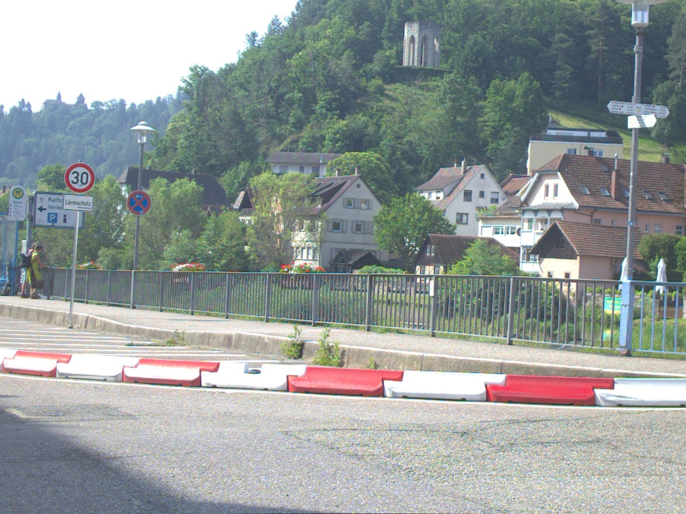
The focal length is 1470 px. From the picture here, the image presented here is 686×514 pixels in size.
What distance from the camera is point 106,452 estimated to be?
10.00 m

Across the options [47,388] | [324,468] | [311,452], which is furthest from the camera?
[47,388]

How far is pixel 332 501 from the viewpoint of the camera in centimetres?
814

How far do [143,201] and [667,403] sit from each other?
73.7 ft

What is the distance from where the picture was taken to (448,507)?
7.97 meters

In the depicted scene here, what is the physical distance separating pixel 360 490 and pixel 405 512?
72cm

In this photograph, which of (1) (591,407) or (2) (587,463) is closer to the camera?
(2) (587,463)

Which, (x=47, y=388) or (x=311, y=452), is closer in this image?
(x=311, y=452)

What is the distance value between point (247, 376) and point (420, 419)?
10.0 ft

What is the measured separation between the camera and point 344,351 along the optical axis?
1783 centimetres

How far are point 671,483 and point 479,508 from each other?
1613 mm

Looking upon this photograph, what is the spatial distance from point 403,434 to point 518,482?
7.90 ft

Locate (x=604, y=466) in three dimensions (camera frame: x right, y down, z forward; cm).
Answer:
(170, 136, 956)

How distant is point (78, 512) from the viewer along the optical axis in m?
7.78

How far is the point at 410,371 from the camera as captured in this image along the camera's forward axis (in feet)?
54.9

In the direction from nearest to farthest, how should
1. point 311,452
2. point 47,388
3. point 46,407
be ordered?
1. point 311,452
2. point 46,407
3. point 47,388

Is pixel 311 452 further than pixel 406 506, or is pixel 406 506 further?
pixel 311 452

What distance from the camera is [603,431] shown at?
1161 cm

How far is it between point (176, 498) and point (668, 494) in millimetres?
2826

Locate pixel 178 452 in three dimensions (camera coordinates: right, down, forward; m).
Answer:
(-1.12, 1.32, 9.97)

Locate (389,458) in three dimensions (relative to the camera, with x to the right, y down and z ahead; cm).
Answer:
(31, 133, 975)

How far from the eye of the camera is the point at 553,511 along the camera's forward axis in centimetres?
783

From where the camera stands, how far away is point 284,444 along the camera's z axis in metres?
10.3
